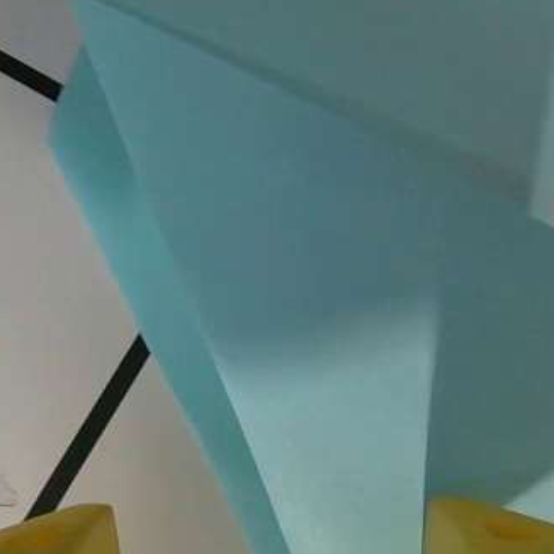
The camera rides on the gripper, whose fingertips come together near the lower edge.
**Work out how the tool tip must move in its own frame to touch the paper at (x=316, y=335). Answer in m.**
right by 0.008 m, up by 0.015 m, forward by 0.031 m

